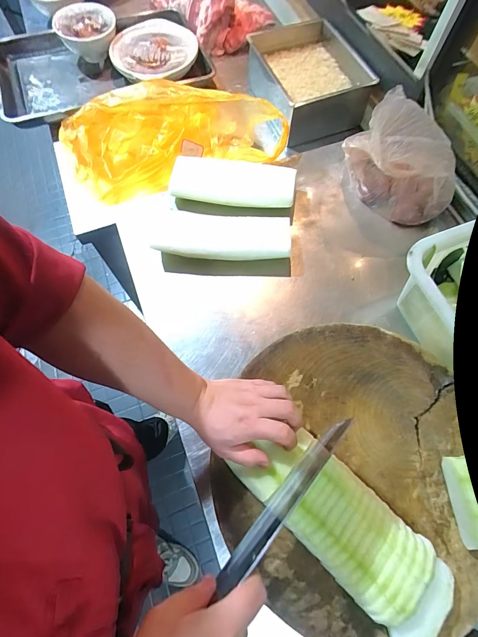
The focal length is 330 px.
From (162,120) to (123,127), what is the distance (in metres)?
0.098

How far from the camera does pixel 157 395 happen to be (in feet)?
1.223

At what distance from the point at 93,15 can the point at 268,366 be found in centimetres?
112.8

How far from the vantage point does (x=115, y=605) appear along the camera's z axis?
237 mm

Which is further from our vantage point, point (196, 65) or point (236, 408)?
point (196, 65)

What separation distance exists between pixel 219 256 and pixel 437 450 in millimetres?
490

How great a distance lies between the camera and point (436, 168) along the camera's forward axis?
61.8cm

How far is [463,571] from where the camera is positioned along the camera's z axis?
1.339 ft

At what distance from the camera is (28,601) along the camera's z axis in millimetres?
189

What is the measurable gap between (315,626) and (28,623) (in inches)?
13.47

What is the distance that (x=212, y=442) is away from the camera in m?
0.397

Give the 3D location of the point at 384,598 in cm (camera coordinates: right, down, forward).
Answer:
(16.3, 31.3, 36.4)

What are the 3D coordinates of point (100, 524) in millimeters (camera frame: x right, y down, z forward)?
(-102, 152, 241)

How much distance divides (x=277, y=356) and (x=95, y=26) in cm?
109.6

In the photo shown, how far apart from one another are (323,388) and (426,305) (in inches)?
9.01

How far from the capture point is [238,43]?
3.464 feet

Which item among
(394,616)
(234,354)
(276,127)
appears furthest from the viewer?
(276,127)

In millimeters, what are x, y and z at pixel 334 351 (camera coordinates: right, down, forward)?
(151, 53, 518)

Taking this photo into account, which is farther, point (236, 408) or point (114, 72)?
point (114, 72)

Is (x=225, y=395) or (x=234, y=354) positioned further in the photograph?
(x=234, y=354)

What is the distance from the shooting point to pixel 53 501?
0.214 metres

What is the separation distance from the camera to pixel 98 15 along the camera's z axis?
3.045 feet

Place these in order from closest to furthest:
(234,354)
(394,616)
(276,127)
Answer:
1. (394,616)
2. (234,354)
3. (276,127)
